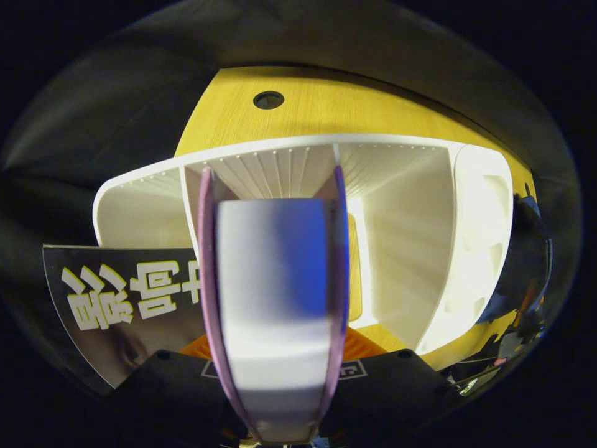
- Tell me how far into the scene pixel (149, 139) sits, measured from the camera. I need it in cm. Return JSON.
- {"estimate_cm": 33.5}
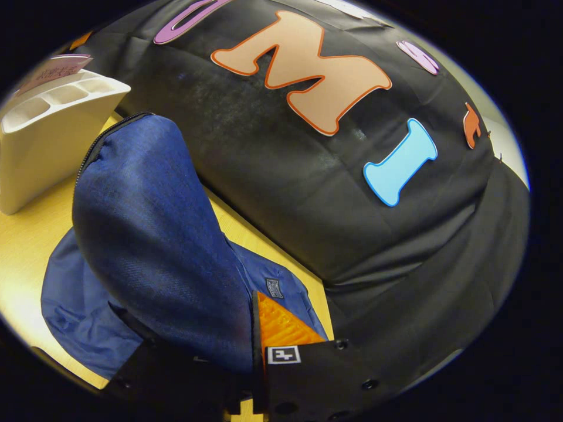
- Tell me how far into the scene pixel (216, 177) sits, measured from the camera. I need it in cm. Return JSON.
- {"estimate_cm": 45.7}
